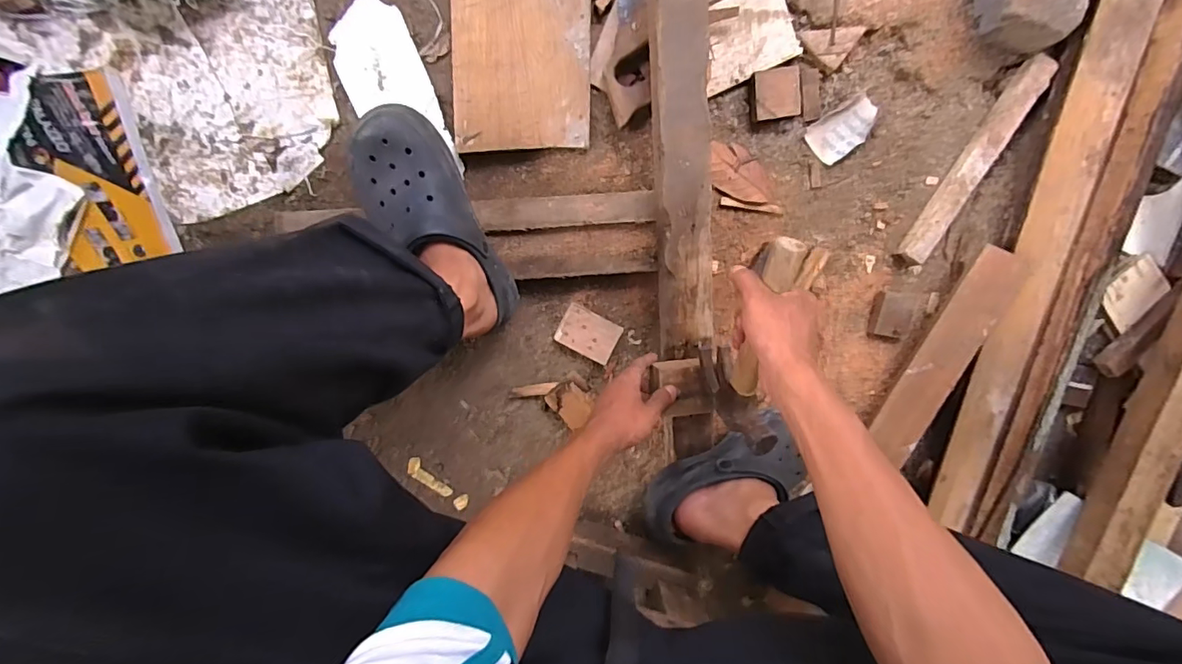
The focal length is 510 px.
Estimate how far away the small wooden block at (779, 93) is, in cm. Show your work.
Edge pixels: (776, 67), (776, 119)
True size ≈ 6.8 cm
Size in the image = 119 - 67 = 52 px
Depth = focal length · true size / size in the image = 510 · 6.8 / 52 = 66.7 cm
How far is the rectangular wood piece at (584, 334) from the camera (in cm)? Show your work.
Edge pixels: (561, 318), (615, 346)
True size ≈ 8.3 cm
Size in the image = √((615 - 561)² + (346 - 318)²) = 61 px
Depth = focal length · true size / size in the image = 510 · 8.3 / 61 = 69.4 cm
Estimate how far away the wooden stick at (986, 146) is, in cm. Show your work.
Edge pixels: (1048, 56), (903, 263)
True size ≈ 33.7 cm
Size in the image = √((1048 - 903)² + (263 - 56)²) = 253 px
Depth = focal length · true size / size in the image = 510 · 33.7 / 253 = 67.9 cm
